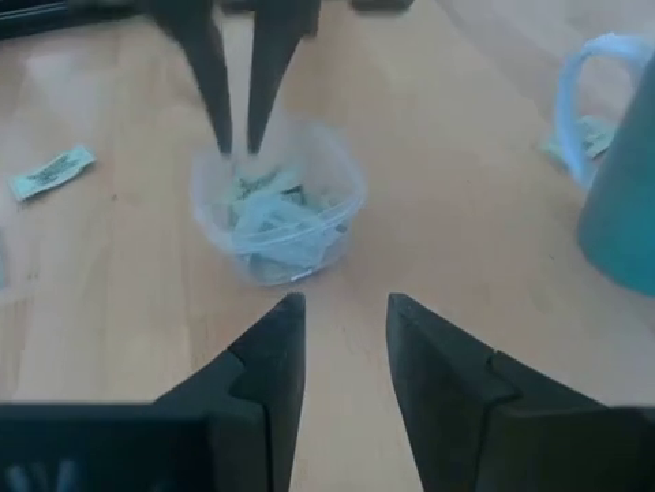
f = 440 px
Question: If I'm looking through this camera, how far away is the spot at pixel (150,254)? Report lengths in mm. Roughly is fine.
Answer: 276 millimetres

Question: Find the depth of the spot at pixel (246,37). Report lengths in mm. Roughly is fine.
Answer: 435 millimetres

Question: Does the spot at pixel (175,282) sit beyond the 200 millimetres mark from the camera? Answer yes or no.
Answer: yes

